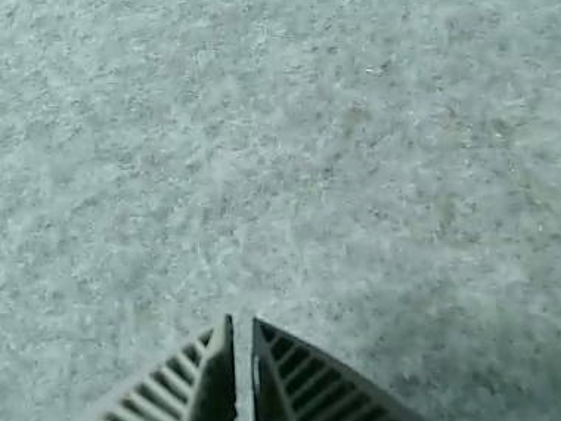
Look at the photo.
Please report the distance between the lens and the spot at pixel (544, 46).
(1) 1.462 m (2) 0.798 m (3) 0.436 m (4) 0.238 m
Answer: 4
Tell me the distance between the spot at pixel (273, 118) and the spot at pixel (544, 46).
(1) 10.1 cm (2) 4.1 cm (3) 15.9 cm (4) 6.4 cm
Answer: 1
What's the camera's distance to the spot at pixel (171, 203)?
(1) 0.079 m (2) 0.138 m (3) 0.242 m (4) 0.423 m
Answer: 3
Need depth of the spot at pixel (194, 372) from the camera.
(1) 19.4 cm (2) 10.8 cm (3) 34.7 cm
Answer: 2
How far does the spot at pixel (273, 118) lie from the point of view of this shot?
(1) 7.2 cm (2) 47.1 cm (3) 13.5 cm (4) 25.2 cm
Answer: 4
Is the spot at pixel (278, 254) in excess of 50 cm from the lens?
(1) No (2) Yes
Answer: 1
